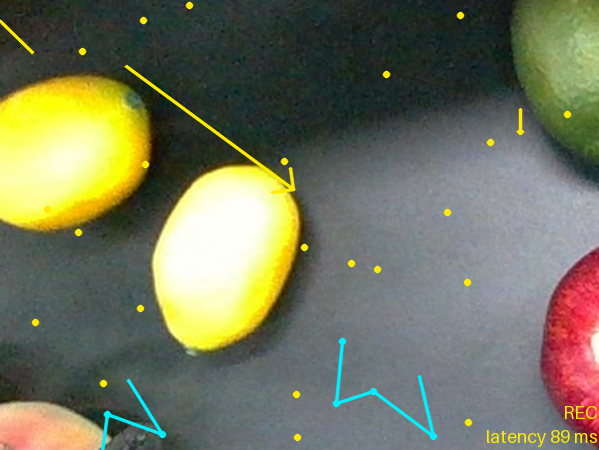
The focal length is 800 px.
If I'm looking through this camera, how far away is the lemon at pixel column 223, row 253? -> About 33.6 centimeters
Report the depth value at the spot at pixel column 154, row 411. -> About 38.3 centimeters
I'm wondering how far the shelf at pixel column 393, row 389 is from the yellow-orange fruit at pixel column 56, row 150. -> About 18.2 centimeters
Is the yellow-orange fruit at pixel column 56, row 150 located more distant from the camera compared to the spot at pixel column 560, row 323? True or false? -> True
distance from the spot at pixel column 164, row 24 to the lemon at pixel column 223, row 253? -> About 16.0 centimeters
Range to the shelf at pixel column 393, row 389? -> About 34.3 centimeters
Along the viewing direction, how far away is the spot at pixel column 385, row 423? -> About 34.1 centimeters
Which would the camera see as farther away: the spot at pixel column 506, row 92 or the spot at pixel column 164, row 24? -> The spot at pixel column 164, row 24
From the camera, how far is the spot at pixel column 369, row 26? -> About 39.5 centimeters
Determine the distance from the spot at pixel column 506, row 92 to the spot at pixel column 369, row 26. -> About 7.9 centimeters
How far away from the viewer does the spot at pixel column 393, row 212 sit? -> About 36.5 centimeters
